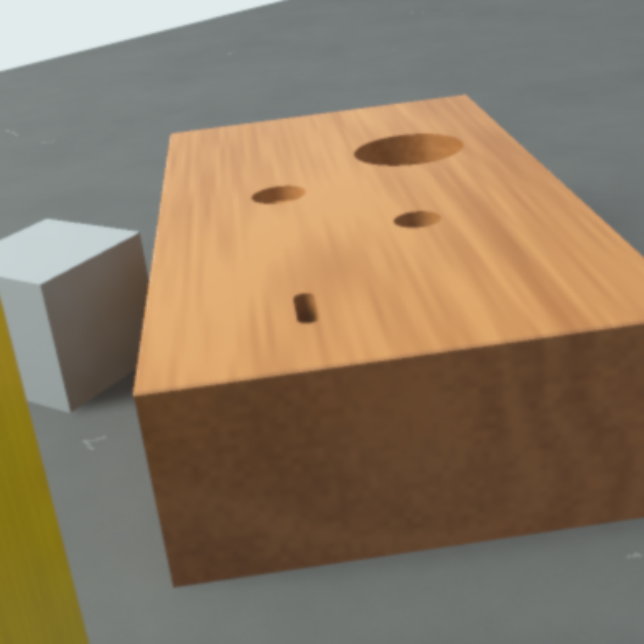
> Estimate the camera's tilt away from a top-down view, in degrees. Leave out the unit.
64
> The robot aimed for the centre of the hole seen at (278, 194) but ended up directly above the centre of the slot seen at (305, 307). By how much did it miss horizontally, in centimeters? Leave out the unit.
8.0
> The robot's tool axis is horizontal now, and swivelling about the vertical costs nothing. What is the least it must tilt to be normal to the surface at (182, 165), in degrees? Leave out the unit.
90
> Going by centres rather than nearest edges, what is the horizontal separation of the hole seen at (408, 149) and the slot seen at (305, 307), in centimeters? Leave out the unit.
11.6
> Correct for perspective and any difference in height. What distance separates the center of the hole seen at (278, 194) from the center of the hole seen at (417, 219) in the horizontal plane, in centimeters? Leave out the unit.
4.9
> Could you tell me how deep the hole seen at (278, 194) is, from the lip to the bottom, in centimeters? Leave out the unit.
0.5
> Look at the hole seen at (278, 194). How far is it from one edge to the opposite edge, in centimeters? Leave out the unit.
1.6
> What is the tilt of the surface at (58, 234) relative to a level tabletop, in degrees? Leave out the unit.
0
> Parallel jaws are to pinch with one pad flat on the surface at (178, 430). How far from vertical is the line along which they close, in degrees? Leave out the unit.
90
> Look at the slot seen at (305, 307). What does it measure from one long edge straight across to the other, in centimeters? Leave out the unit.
0.5
